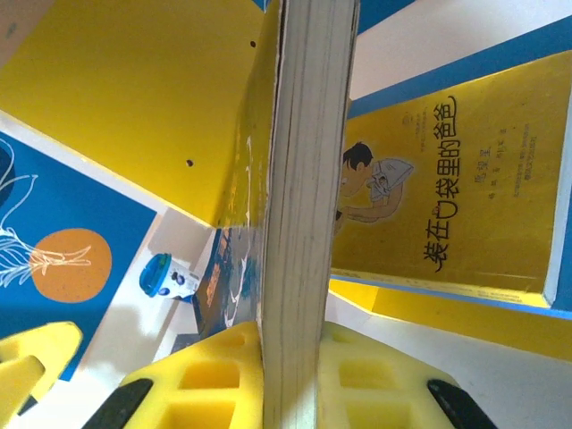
- sensor-to-pixel (551, 306) distance: 0.162m
- pixel (307, 175) depth: 0.061m
- direct distance pixel (307, 175)–pixel (319, 221): 0.008m
- pixel (551, 306) / pixel (230, 406) distance: 0.170m
- farther one between pixel (206, 217) and pixel (282, 407): Pixel (206, 217)
- pixel (230, 406) z-depth: 0.056m
- 3D distance between pixel (156, 266) and pixel (206, 217): 0.522m
- closer one (pixel (156, 266), pixel (319, 221)): Pixel (319, 221)
